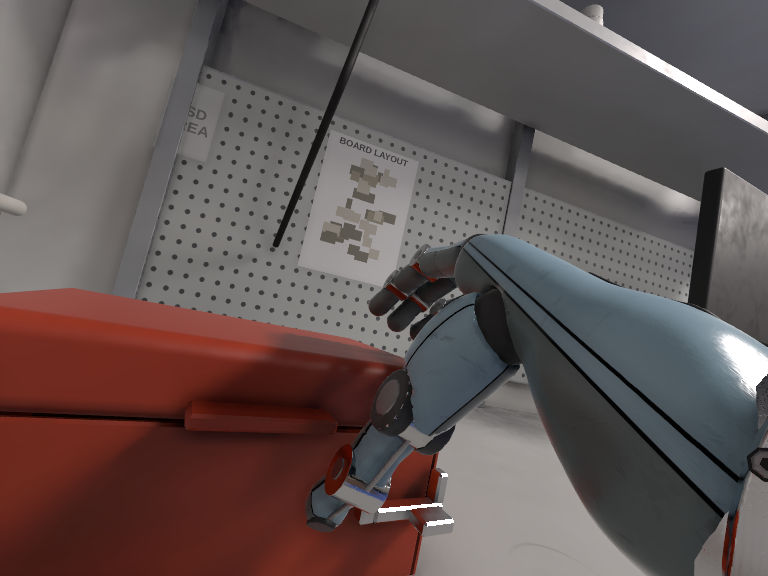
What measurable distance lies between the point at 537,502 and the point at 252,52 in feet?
2.935

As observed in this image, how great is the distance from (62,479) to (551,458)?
1.838 feet

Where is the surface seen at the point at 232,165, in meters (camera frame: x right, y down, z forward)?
(-0.288, -0.233, 0.656)

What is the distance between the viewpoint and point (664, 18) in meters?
0.816

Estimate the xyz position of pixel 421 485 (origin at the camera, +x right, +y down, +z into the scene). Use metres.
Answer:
(0.022, 0.114, 0.200)

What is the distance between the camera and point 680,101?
0.673 meters

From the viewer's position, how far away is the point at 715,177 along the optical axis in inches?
23.65

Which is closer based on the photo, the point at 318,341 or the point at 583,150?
the point at 318,341

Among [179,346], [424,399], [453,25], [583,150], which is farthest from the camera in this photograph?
[583,150]

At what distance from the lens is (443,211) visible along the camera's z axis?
781mm

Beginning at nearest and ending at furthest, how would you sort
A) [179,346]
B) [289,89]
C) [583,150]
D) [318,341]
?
[179,346] < [318,341] < [289,89] < [583,150]

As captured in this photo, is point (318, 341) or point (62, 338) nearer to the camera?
point (62, 338)

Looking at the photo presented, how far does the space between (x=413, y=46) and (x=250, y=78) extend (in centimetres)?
33.6

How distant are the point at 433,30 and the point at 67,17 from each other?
2.165 feet

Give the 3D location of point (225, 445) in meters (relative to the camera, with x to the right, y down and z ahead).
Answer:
(-0.068, 0.067, 0.147)

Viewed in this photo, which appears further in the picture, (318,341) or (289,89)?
(289,89)

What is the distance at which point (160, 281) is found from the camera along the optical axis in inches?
24.21

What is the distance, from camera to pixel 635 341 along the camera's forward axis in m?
0.060

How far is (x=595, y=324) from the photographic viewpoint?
0.068m

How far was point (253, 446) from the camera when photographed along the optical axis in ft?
0.503

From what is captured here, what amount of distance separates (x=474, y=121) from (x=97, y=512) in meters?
0.941

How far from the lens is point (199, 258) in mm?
634

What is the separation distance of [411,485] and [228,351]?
0.128 metres
